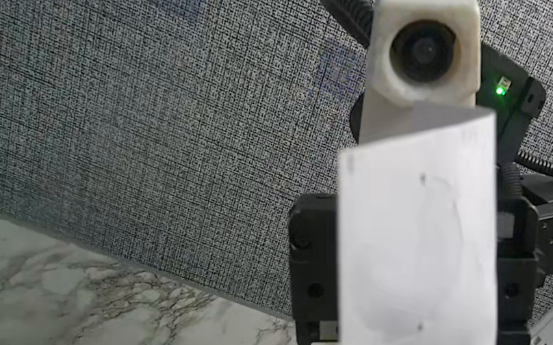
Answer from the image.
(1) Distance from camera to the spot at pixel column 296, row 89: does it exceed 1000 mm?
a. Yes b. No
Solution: b.
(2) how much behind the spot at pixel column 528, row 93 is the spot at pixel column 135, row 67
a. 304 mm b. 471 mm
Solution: b.
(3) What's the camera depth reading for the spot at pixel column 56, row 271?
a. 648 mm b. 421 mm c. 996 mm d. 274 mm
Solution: a.
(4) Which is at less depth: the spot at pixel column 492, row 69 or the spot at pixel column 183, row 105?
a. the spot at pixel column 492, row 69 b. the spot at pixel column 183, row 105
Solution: a.
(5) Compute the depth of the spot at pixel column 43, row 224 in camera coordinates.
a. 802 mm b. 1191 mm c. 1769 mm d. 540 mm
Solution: a.
